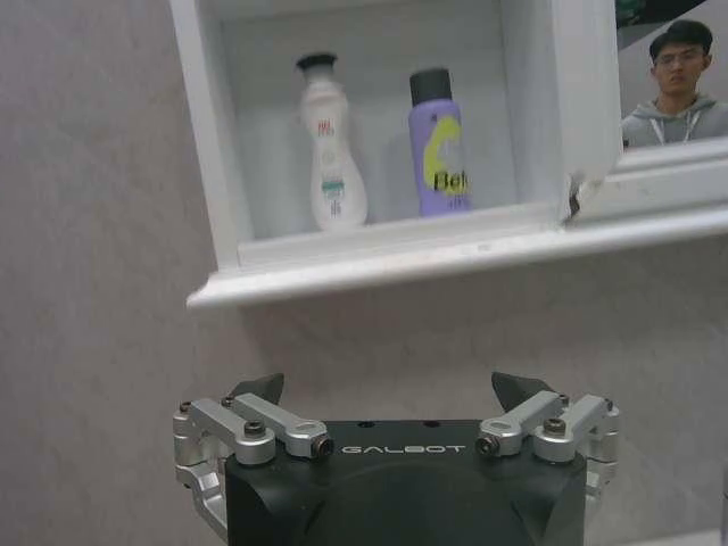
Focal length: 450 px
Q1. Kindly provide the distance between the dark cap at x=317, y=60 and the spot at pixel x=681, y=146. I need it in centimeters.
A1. Looks like 30.4 cm.

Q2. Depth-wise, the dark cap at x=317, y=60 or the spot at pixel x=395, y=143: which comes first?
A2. The dark cap at x=317, y=60, I think.

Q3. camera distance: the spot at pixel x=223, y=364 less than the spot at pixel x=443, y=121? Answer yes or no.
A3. No

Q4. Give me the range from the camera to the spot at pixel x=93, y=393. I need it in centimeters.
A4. The depth is 45.5 cm.

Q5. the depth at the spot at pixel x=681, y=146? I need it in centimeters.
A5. It's roughly 35.7 cm from the lens.

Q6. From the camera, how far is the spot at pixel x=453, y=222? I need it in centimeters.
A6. Roughly 35.9 cm from the viewpoint.

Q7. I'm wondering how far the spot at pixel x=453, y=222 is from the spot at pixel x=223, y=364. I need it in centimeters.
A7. 27.3 cm

